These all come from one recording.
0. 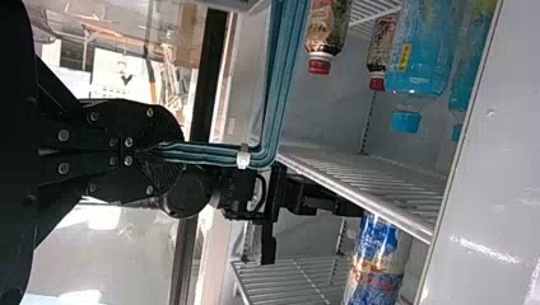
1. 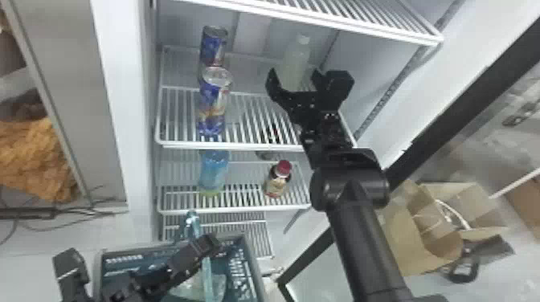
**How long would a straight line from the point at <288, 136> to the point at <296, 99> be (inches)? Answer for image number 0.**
Approximately 4 in

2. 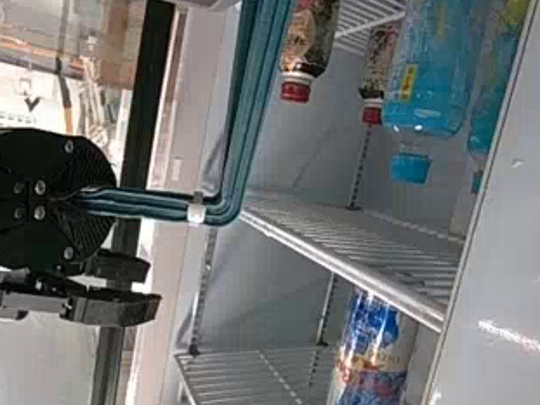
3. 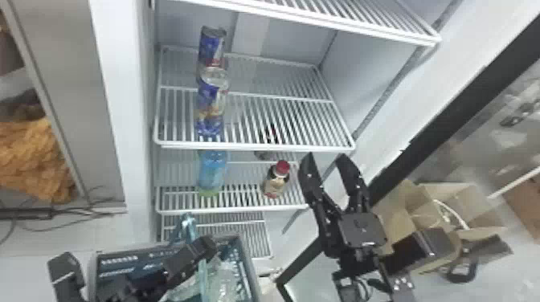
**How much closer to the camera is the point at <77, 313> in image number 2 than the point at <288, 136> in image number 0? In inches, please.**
18 in

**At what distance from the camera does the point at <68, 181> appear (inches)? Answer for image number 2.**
Approximately 6 in

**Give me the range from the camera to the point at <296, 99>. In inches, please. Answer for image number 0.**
Approximately 26 in

